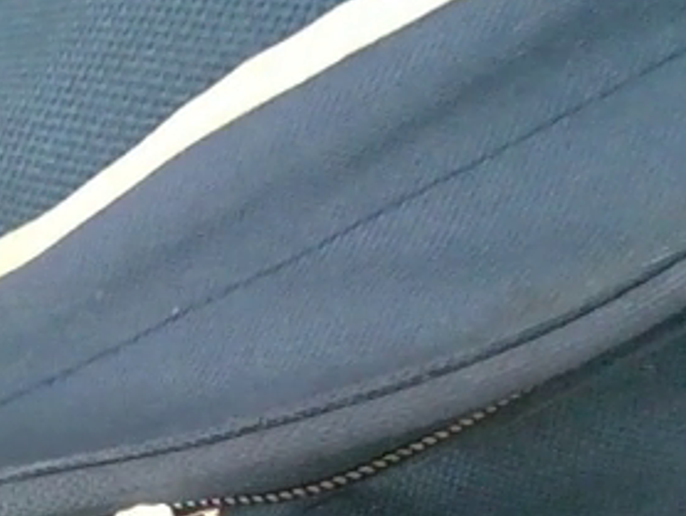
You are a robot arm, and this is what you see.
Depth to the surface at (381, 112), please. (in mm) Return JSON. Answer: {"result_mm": 122}
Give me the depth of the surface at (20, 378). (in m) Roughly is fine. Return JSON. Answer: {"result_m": 0.13}
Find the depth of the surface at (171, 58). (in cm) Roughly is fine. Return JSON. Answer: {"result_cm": 14}
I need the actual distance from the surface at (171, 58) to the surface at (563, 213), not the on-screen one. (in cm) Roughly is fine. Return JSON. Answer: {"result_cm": 6}
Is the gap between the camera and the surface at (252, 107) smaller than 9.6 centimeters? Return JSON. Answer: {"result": false}
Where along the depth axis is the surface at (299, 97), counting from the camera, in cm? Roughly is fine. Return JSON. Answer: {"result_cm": 12}
